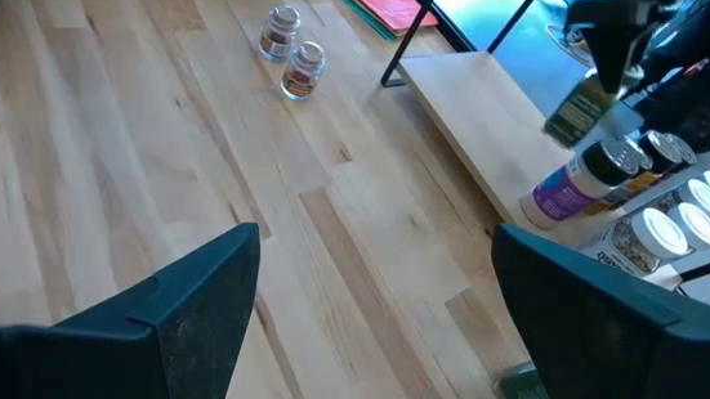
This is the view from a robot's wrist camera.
Operator: During a left-to-right gripper sweep in the camera's view, is the jar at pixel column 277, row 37 reached after or before the gripper's present spot?
Options: after | before
Robot: before
Operator: If we want the jar and the black lid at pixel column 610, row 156 less likely to touch, which way should the black lid be nudged sideways in the picture, right or left?
Options: left | right
Robot: right
Operator: If the gripper was sweeping leftward in the camera view to line up with the black lid and stopped now, which describes its error, overshot or stopped short?
Options: stopped short | overshot
Robot: overshot
Operator: If a waterline drawn on the image rose steadily from its bottom edge, which of the black lid or the jar would it reach first?
Options: the black lid | the jar
Robot: the black lid
